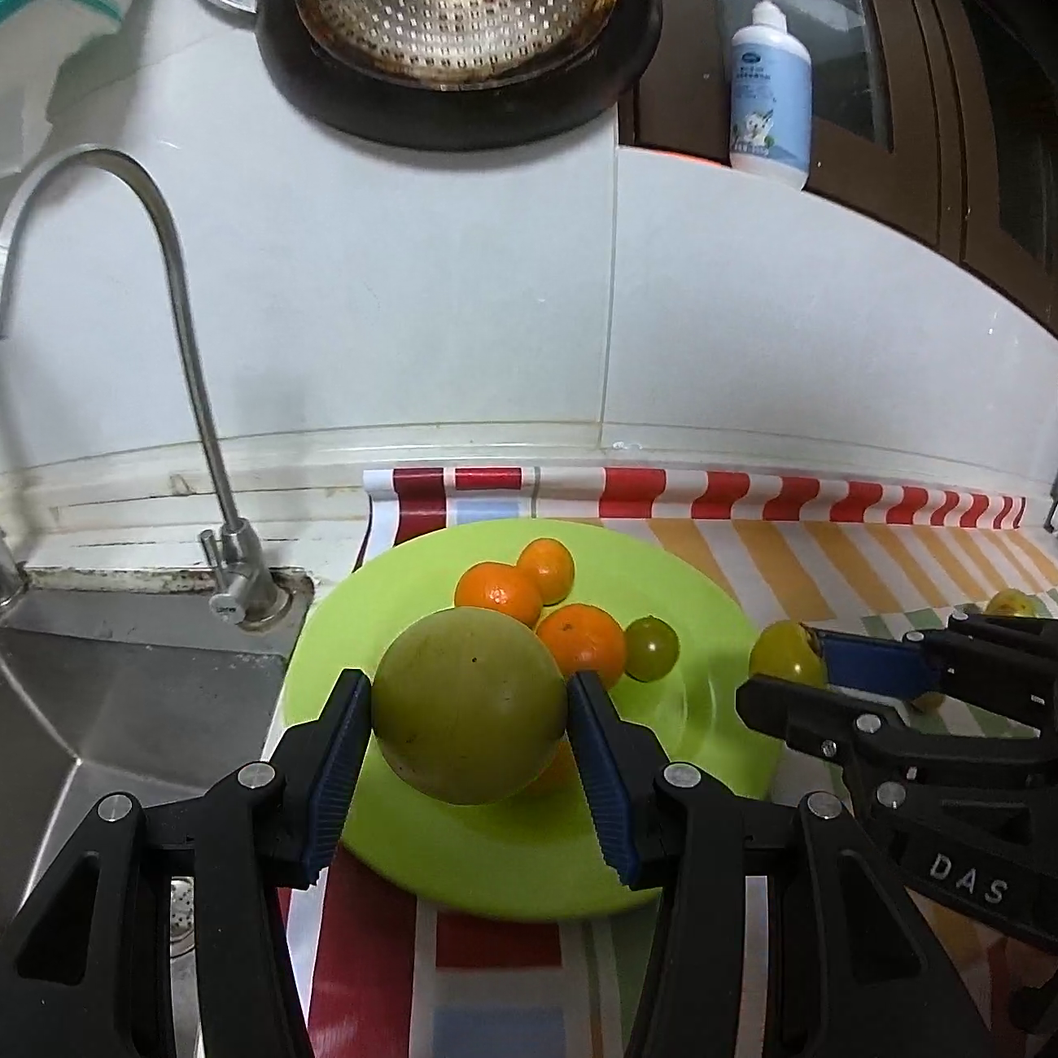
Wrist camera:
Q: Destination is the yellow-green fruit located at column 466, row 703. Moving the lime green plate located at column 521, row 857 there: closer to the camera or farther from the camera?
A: closer
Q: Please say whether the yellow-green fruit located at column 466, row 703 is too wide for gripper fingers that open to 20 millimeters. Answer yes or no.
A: yes
